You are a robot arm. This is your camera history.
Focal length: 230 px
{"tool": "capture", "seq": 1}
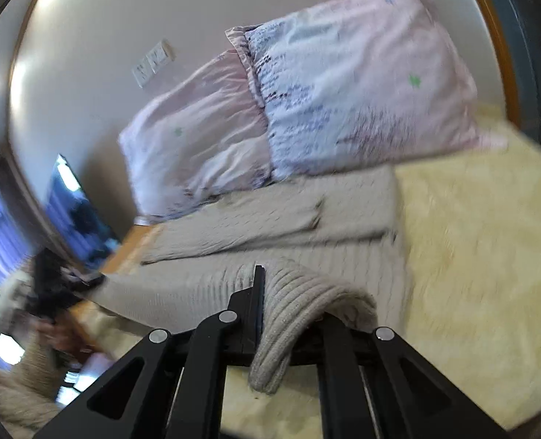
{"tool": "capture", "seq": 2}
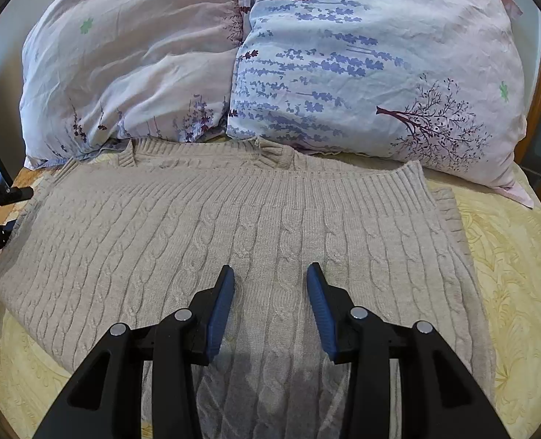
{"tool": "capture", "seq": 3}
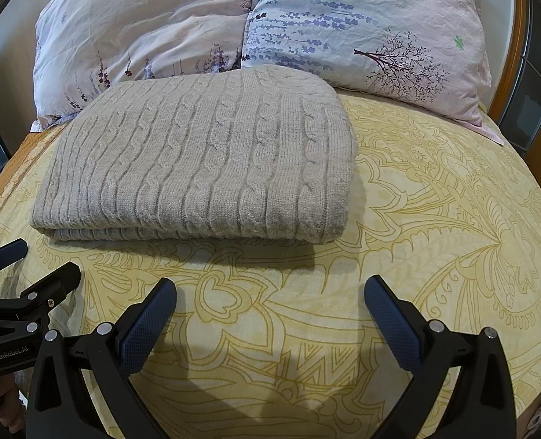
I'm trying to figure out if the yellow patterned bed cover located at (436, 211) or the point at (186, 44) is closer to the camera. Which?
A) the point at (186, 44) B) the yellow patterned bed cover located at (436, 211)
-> B
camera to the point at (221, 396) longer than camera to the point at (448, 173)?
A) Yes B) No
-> B
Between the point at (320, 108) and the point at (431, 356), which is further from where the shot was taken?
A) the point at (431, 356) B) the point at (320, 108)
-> B
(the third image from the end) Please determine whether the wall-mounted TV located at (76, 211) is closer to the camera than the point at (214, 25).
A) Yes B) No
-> B
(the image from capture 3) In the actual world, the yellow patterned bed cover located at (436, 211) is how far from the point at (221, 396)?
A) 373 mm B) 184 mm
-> B
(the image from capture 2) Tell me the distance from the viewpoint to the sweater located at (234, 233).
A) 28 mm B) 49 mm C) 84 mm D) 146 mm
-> D
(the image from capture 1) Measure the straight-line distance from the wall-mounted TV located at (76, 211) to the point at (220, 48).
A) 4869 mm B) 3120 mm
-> B
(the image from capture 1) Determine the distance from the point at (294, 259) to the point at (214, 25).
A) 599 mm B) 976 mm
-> A
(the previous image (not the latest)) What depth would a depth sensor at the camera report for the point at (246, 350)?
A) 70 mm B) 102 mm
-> B
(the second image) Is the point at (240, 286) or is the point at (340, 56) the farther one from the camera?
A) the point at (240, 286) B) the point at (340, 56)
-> B
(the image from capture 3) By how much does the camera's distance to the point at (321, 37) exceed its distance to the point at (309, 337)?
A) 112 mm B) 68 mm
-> A
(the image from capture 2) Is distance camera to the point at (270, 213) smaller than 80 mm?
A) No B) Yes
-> A
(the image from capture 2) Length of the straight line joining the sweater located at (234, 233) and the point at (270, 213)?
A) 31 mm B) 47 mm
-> A
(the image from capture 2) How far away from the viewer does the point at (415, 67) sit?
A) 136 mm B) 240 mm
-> A
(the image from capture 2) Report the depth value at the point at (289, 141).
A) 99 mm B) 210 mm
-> B
